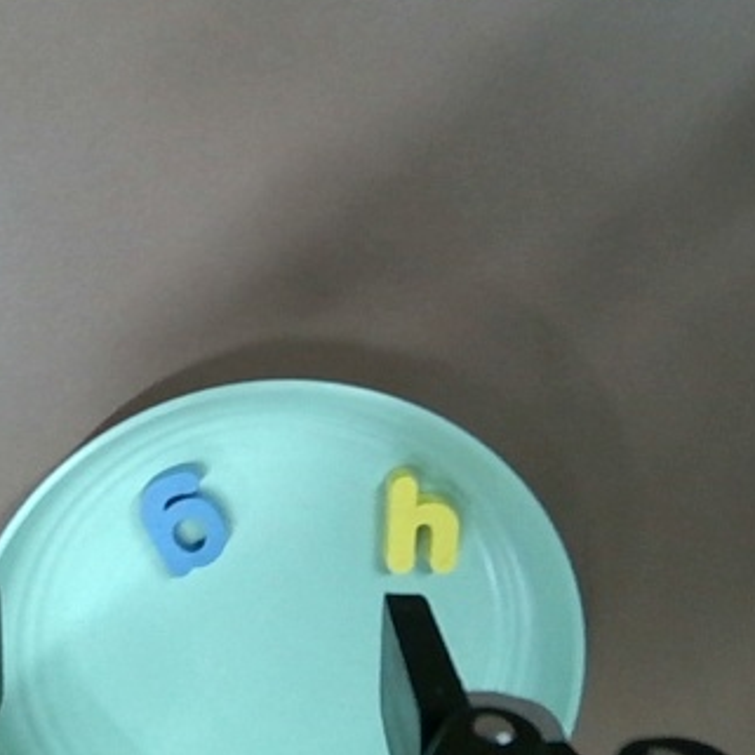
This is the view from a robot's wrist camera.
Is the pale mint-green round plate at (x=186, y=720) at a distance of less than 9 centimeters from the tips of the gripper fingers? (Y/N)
N
